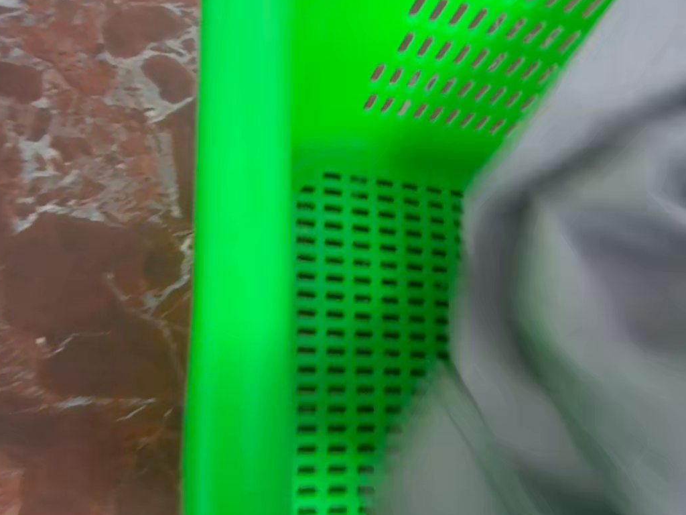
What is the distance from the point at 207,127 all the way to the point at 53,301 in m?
0.105

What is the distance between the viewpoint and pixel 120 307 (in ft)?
0.470

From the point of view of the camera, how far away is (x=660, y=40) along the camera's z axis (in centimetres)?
14.5

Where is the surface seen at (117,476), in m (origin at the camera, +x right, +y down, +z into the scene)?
(-0.073, 0.066, 0.129)

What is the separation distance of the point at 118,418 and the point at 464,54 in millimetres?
152

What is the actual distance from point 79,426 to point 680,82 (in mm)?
199

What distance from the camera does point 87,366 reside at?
134 millimetres

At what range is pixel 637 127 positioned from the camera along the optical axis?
0.154 metres

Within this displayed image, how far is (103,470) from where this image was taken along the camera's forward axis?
0.128 m

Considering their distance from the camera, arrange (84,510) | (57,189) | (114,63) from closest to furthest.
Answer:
1. (84,510)
2. (57,189)
3. (114,63)

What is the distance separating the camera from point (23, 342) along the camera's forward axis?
0.127m

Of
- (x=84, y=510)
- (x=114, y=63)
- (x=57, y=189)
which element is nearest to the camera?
(x=84, y=510)

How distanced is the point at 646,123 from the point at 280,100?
124mm

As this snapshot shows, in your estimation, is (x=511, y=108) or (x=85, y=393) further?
(x=511, y=108)

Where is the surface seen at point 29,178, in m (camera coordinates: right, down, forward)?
(-0.107, -0.026, 0.140)

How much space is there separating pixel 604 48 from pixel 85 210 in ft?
0.532

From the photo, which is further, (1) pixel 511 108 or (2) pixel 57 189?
(1) pixel 511 108

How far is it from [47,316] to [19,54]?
0.290 feet

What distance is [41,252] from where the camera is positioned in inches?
5.37

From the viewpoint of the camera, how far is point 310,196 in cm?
16.9

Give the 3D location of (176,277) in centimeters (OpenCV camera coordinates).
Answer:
(-6.0, 0.7, 15.4)

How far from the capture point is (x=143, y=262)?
0.493ft

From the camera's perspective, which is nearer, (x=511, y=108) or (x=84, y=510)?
(x=84, y=510)
